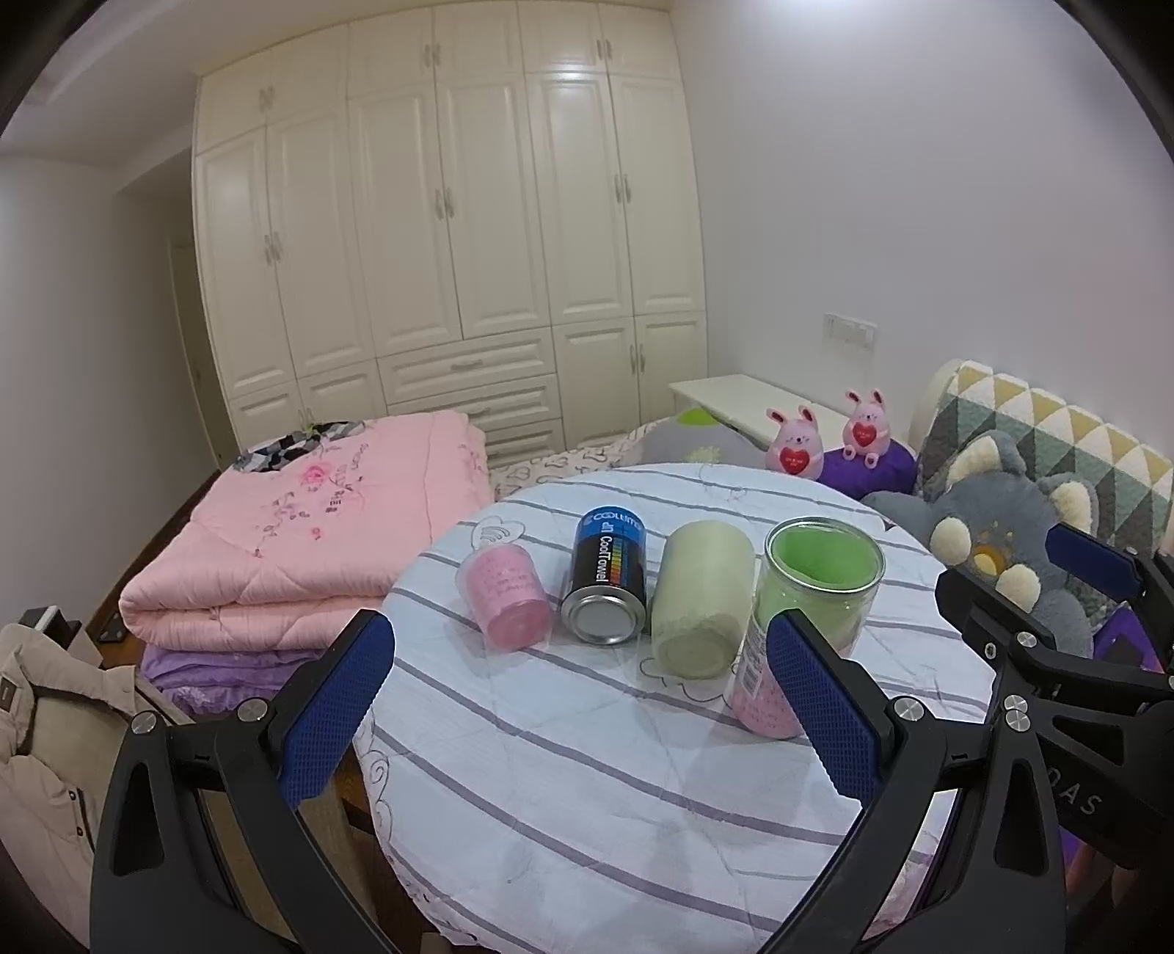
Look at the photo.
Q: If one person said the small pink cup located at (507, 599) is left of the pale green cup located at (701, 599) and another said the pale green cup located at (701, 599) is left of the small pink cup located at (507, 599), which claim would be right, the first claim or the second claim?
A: the first claim
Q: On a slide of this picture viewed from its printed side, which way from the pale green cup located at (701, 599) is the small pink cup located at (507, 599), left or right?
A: left
